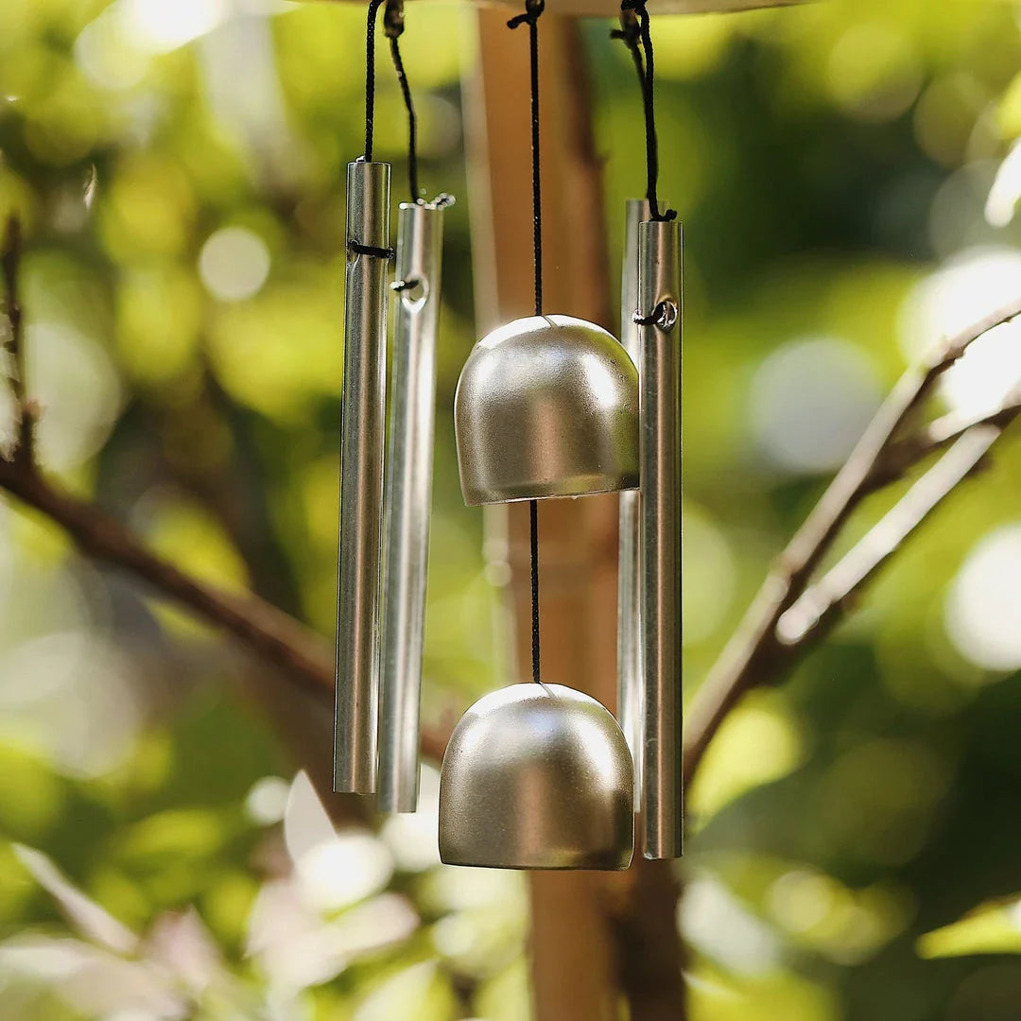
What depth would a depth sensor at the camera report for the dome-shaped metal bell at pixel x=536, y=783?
15.8 in
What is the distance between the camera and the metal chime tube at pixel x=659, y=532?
16.8 in
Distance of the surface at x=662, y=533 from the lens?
16.8 in
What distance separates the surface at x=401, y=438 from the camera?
18.0 in
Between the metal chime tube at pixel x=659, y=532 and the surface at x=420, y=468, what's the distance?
2.4 in
